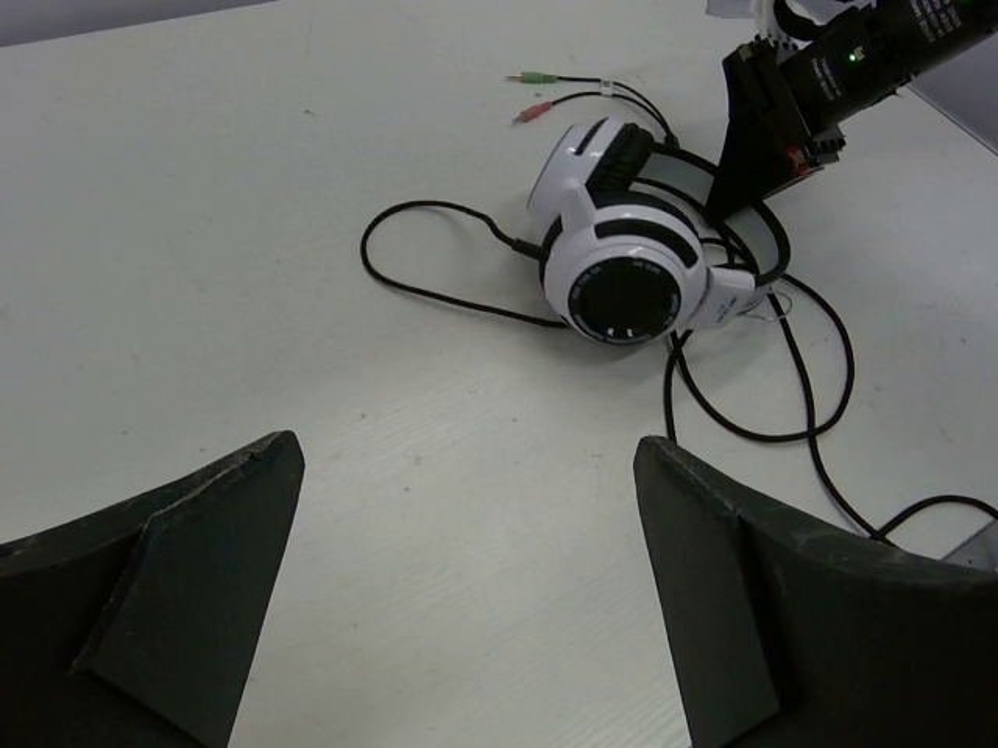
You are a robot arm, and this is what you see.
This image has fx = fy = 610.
1. The headphones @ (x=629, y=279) within 0.2 metres of the fingers' ends?
[A] Yes
[B] No
[B]
